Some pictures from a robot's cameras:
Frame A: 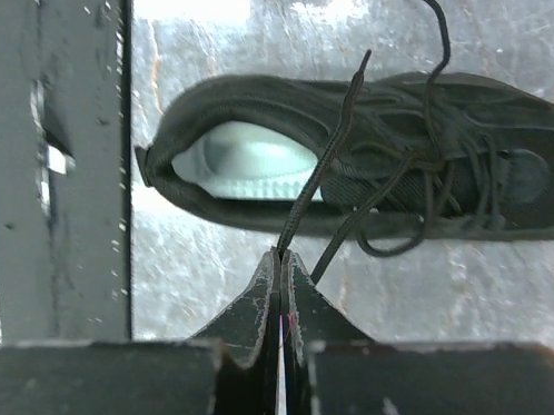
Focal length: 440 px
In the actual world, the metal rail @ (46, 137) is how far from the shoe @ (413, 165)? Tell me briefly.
Straight-line distance, the metal rail @ (46, 137) to the shoe @ (413, 165): 10.7 inches.
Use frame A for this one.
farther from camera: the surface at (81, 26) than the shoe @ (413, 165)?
yes
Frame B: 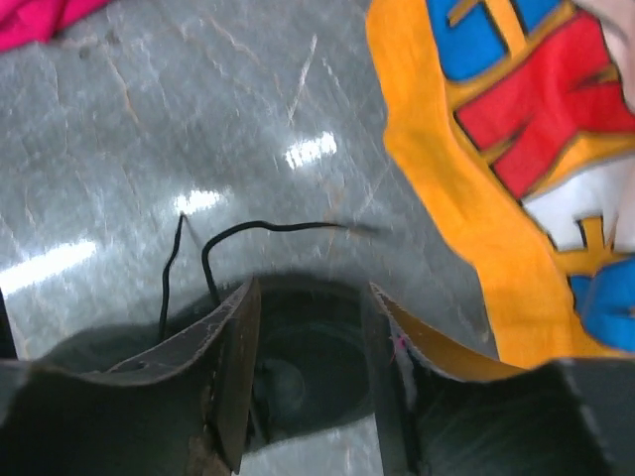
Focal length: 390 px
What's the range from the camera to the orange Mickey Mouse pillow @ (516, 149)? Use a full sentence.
The camera is separated from the orange Mickey Mouse pillow @ (516, 149) by 7.1 inches.
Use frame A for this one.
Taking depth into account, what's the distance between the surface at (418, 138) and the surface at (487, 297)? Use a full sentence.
The straight-line distance between the surface at (418, 138) and the surface at (487, 297) is 6.3 inches.
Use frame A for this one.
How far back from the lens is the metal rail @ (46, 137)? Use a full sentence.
Along the camera's viewing axis, the metal rail @ (46, 137) is 13.1 inches out.
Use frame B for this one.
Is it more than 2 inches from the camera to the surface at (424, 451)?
yes
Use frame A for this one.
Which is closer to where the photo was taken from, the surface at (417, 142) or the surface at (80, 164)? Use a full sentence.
Of the surface at (417, 142) and the surface at (80, 164), the shallower in depth is the surface at (417, 142).
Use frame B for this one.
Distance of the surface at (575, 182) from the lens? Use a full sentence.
Looking through the camera, the surface at (575, 182) is about 7.2 inches away.
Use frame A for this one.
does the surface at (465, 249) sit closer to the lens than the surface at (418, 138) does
no
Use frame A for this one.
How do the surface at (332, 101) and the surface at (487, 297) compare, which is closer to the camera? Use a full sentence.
Measured from the camera, the closer of the surface at (332, 101) and the surface at (487, 297) is the surface at (332, 101).
